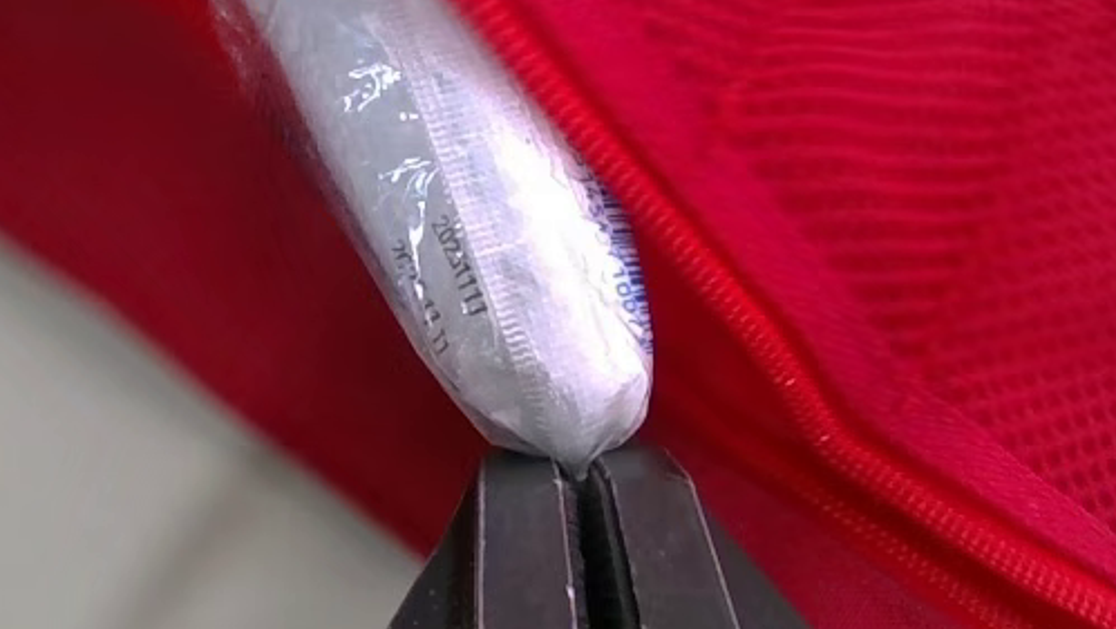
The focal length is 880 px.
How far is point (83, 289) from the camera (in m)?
0.100
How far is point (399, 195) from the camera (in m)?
0.081
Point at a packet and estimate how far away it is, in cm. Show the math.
Location: (441, 207)
Endpoints: (336, 206), (516, 86)
Span in pixels = √((516 − 336)² + (206 − 86)²) = 216 px
True span ≈ 2.1 cm
Distance from the camera = focal length × true span / span in pixels = 880 × 2.1 / 216 = 8.6 cm
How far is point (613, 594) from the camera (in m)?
0.067
